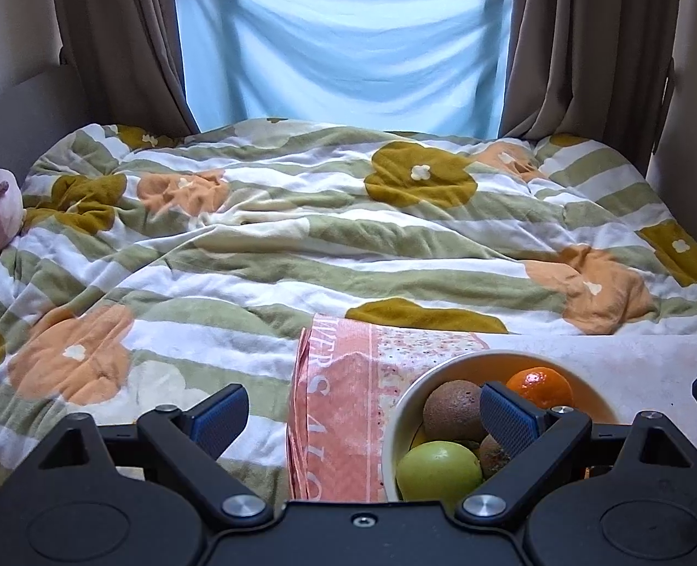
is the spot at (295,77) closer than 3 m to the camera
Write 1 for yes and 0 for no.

1

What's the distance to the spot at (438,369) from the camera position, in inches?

around 12.2 in

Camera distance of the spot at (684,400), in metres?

around 0.301 m

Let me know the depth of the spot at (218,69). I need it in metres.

around 1.301 m

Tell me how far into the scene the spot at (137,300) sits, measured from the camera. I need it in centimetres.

around 70.9 cm

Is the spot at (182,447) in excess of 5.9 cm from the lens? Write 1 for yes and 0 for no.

1

